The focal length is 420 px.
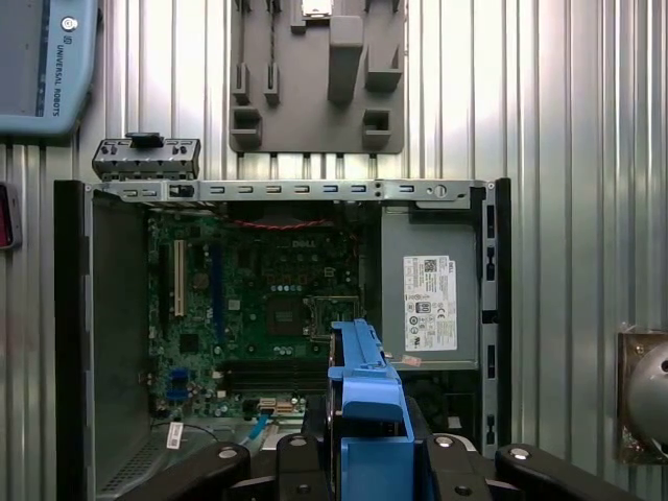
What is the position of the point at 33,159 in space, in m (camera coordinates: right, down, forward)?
(-0.354, -0.118, 0.486)

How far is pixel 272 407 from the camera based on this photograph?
0.467m

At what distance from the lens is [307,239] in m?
0.474

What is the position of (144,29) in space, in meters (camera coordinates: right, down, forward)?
(-0.224, -0.274, 0.490)

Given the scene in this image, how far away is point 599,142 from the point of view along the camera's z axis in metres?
0.500

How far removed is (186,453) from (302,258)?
0.782 feet

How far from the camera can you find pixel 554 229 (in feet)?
1.632

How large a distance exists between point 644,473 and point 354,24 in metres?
0.602

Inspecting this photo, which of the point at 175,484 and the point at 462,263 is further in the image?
the point at 462,263

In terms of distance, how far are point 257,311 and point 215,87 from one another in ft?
0.889

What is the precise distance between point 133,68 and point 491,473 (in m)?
0.552

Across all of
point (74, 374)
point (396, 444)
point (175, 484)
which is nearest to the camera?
point (175, 484)

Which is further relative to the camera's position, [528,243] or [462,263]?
[528,243]

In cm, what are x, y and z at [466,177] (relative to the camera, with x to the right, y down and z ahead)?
(16.1, -9.6, 49.5)

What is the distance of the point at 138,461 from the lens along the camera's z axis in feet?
1.343

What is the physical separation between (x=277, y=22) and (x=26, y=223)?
0.381 metres

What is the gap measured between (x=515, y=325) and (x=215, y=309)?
0.354 m

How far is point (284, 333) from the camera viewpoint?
0.472 metres

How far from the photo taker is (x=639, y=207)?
50.0 cm

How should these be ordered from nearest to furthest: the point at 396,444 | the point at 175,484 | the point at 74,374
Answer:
the point at 175,484, the point at 396,444, the point at 74,374

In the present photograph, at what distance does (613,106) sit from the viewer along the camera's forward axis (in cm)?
50.1

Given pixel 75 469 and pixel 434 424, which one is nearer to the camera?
pixel 75 469

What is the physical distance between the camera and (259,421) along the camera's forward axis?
17.44 inches
